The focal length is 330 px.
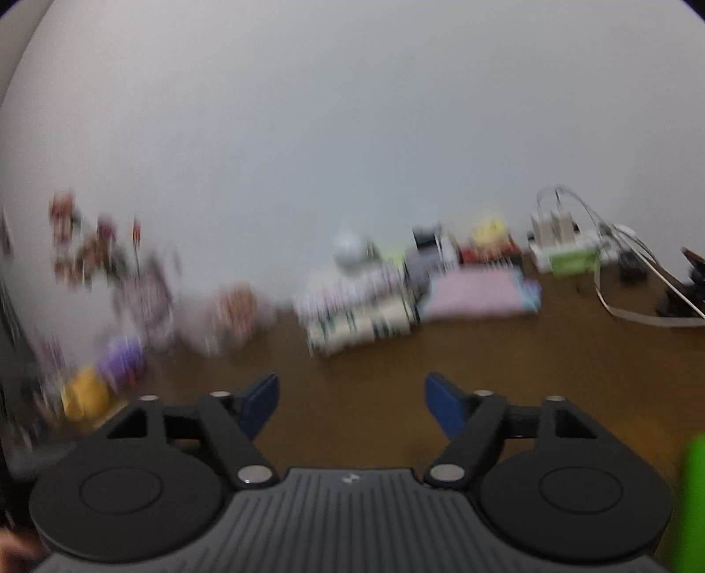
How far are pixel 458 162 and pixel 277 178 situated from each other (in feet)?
1.227

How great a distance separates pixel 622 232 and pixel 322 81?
613mm

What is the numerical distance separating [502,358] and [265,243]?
58.1cm

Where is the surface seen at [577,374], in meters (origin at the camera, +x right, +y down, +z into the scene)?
(0.226, 0.073, 0.275)

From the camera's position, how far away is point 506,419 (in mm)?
80

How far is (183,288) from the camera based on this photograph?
0.884 metres

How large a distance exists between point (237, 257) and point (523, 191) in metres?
0.663

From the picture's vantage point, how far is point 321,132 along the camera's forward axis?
59.3 centimetres

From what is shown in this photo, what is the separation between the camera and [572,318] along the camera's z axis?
1.167 ft

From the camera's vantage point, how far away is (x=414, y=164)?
58.1cm

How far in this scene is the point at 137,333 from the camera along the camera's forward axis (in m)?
0.864

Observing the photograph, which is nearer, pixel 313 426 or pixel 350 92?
pixel 313 426

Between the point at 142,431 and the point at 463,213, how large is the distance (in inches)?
24.65

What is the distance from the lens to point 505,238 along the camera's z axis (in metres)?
0.550

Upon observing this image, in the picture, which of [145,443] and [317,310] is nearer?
[145,443]

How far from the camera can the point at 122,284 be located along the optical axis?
0.803 metres

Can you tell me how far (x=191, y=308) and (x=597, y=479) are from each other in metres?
0.742

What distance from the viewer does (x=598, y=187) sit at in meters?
0.482

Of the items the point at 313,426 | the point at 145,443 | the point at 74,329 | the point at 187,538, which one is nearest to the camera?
the point at 187,538

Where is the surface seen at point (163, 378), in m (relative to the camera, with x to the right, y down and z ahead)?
(-0.421, 0.167, 0.629)

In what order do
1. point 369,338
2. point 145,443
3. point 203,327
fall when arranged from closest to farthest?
point 145,443, point 369,338, point 203,327

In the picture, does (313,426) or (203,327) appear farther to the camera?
(203,327)

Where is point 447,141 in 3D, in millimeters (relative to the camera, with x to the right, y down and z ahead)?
(172, -298, 543)
